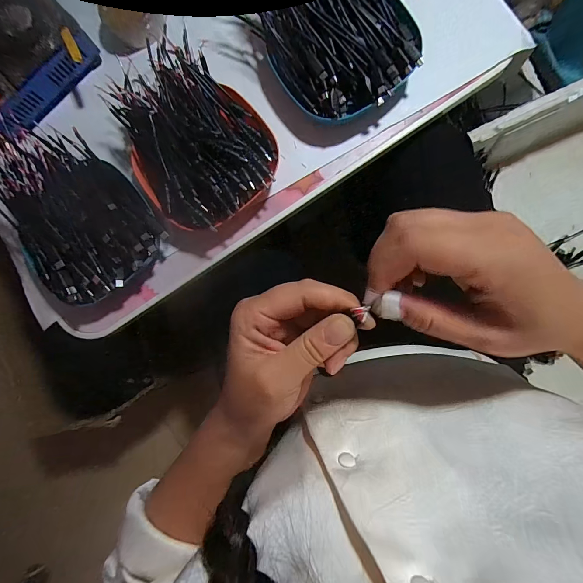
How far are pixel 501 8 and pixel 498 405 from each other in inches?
15.44

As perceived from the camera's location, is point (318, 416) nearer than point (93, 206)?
Yes

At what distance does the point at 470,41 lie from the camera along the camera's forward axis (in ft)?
1.13

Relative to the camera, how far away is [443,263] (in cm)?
15.6

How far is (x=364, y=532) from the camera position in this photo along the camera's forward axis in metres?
0.17

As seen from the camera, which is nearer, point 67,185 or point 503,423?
point 503,423

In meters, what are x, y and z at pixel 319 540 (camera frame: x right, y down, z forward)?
(0.016, 0.139, 0.186)

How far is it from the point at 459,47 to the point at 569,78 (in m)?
0.49

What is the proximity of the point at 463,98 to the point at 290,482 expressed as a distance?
396mm

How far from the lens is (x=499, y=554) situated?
156 millimetres

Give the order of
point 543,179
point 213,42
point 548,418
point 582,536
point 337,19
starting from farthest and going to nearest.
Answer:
1. point 543,179
2. point 213,42
3. point 337,19
4. point 548,418
5. point 582,536

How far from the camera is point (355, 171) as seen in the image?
0.36 m

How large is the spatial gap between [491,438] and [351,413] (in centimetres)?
8.8

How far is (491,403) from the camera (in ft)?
0.72

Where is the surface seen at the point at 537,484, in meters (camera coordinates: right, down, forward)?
(0.128, 0.101, 0.174)

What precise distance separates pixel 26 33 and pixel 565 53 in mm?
855

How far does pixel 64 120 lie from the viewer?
1.211ft

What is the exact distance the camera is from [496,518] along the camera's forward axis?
0.553 ft

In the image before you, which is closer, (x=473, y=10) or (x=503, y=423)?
(x=503, y=423)

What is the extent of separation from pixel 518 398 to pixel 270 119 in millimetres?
344

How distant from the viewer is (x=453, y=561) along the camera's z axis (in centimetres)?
16.0

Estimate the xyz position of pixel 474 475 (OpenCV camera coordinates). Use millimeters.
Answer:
(104, 104, 189)

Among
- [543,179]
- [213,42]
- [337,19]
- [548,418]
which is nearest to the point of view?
[548,418]
